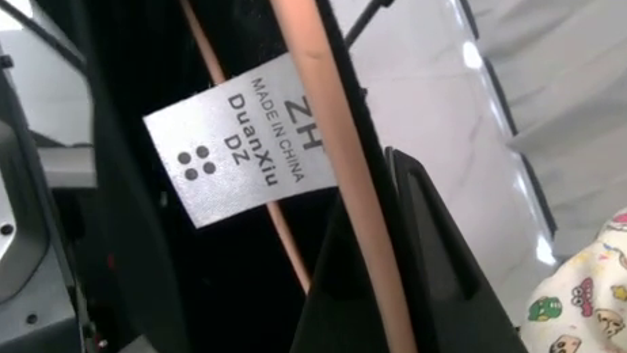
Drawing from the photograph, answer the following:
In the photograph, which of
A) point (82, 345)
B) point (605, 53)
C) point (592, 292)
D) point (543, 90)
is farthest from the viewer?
point (543, 90)

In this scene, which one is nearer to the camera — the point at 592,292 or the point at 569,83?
the point at 592,292

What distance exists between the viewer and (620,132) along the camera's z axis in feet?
4.379

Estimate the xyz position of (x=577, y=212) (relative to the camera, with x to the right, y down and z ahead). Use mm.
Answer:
(938, 128, 1492)

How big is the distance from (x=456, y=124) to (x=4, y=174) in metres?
1.477

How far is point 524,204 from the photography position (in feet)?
5.192

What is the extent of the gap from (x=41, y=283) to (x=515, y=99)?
1.683 meters

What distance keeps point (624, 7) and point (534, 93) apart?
0.401 meters

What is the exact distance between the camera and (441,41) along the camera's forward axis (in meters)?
1.683

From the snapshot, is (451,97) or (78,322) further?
(451,97)

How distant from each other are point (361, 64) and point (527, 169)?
758 mm

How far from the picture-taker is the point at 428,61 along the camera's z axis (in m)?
1.621

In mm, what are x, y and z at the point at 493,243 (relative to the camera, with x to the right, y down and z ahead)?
(621, 232, 1476)

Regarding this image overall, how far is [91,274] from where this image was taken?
2.598 feet

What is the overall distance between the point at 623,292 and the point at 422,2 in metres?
1.436

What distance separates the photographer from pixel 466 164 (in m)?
1.538

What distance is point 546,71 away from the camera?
1533 mm

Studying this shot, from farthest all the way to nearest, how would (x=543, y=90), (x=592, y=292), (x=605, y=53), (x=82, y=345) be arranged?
(x=543, y=90) > (x=605, y=53) > (x=592, y=292) > (x=82, y=345)

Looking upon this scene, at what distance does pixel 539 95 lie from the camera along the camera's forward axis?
156.3cm

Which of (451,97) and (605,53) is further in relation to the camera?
(451,97)

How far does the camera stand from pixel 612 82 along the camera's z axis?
4.228 feet

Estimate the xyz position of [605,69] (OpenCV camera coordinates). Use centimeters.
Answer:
(93.9, -34.2, 133.6)

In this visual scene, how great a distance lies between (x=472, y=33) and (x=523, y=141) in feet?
1.630
